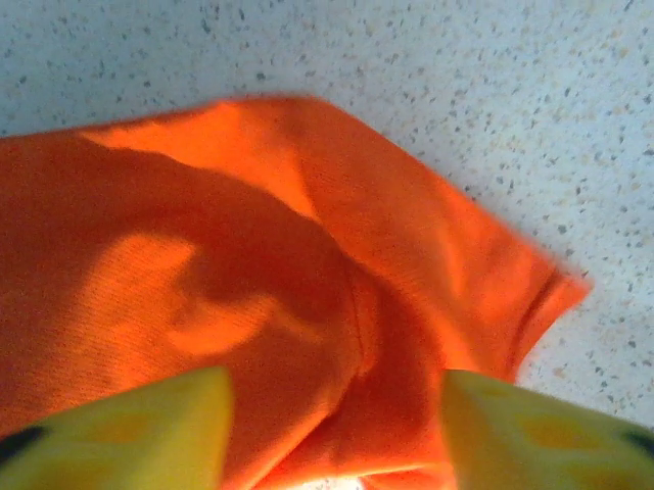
measured depth of the point at (589, 226) (millimetres): 164
measured depth of the point at (422, 137) (millimetres): 166
measured depth of the point at (429, 291) (millimetres): 140
measured depth of the point at (37, 19) (millimetres): 168
